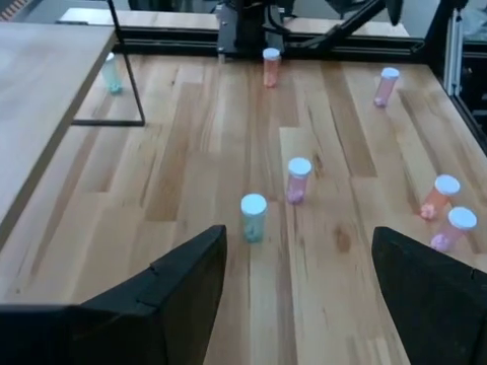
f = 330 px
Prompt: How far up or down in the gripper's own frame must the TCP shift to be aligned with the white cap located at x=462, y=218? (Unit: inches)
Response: 3.7 inches down

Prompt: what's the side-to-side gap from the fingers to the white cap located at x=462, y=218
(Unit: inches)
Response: 7.2 inches right

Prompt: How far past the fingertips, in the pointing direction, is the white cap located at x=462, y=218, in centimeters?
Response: 21.4 centimeters

